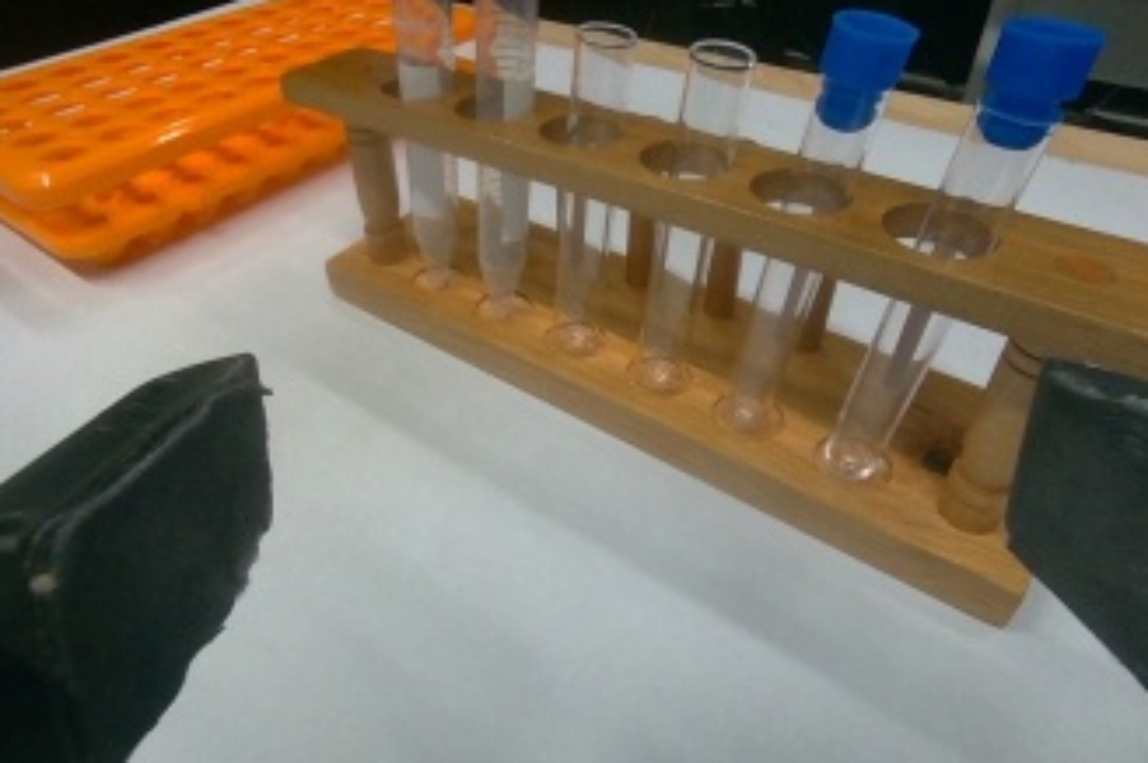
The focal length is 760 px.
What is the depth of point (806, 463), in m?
0.200
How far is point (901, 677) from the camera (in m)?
0.171
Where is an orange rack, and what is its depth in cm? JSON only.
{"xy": [120, 141], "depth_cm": 29.3}
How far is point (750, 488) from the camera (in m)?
0.205
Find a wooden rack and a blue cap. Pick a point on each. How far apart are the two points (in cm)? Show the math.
Wooden rack: at (1086, 295), depth ≈ 13.6 cm
Blue cap: at (873, 40), depth ≈ 14.5 cm
Difference in the image plane ≈ 6.1 cm
Depth difference = 14.5 - 13.6 = 0.9 cm
Total distance = √(difference in the image plane² + depth difference²) = √(6.1² + 0.9²) = 6.2 cm
